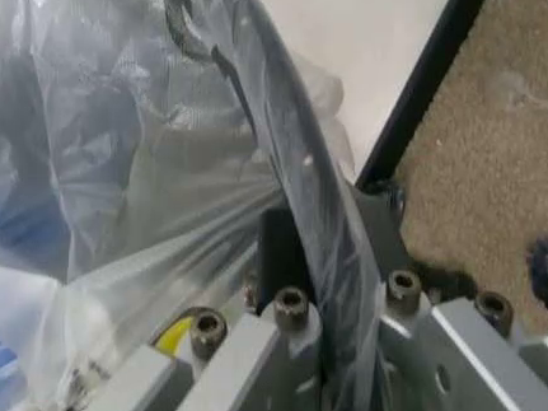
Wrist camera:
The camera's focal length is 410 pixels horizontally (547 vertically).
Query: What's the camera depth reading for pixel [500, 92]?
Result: 475 mm
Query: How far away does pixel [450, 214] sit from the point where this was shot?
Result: 505 mm
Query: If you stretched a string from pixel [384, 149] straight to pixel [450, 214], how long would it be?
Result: 104 mm
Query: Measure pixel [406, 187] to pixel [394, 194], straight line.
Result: 17 mm
